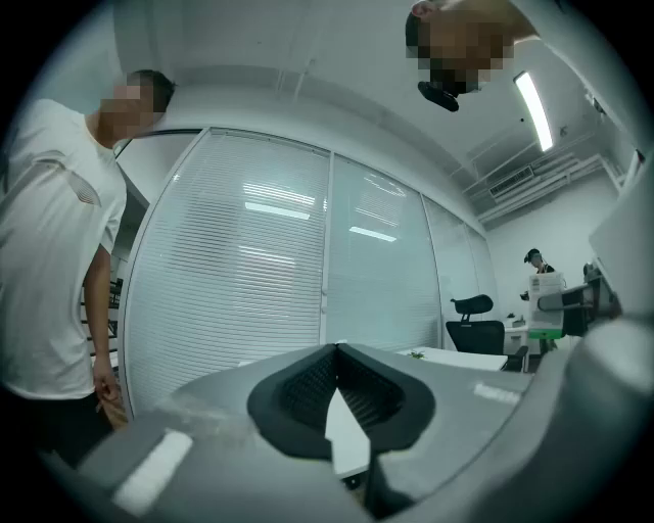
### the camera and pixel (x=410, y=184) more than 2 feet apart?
yes

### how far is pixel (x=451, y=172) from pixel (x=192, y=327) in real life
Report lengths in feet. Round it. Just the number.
12

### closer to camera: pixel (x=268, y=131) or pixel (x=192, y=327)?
pixel (x=192, y=327)

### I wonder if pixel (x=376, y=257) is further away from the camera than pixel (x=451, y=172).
no

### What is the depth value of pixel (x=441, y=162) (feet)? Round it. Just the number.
6

